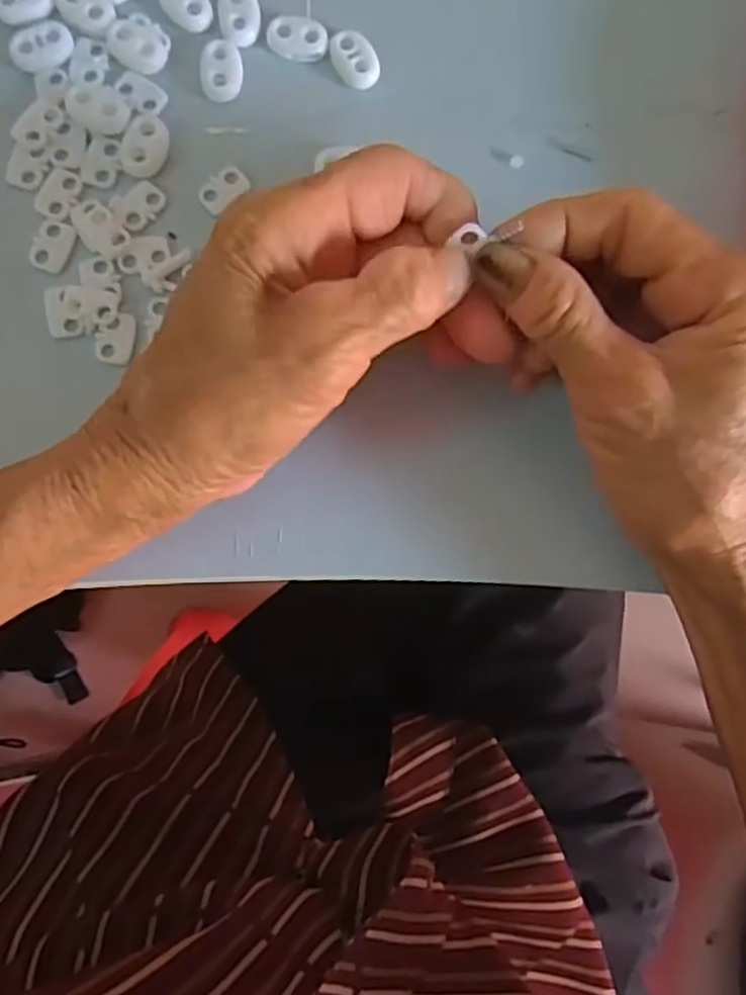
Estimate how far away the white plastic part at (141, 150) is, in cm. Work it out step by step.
Edges: (144, 113), (144, 178)
Real size ≈ 2.3 cm
Size in the image = 178 − 113 = 65 px
Focal length ≈ 750 px
Distance from the camera = focal length × real size ÷ size in the image = 750 × 2.3 ÷ 65 = 26.5 cm
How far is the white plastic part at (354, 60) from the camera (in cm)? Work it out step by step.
Edges: (354, 30), (354, 89)
Real size ≈ 2.1 cm
Size in the image = 89 − 30 = 59 px
Distance from the camera = focal length × real size ÷ size in the image = 750 × 2.1 ÷ 59 = 26.7 cm
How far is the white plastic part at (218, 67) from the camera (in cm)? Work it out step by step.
Edges: (221, 38), (221, 103)
Real size ≈ 2.3 cm
Size in the image = 103 − 38 = 65 px
Distance from the camera = focal length × real size ÷ size in the image = 750 × 2.3 ÷ 65 = 26.5 cm
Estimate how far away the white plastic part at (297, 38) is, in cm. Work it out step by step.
Edges: (266, 38), (328, 39)
Real size ≈ 2.3 cm
Size in the image = √((328 − 266)² + (39 − 38)²) = 62 px
Distance from the camera = focal length × real size ÷ size in the image = 750 × 2.3 ÷ 62 = 27.8 cm
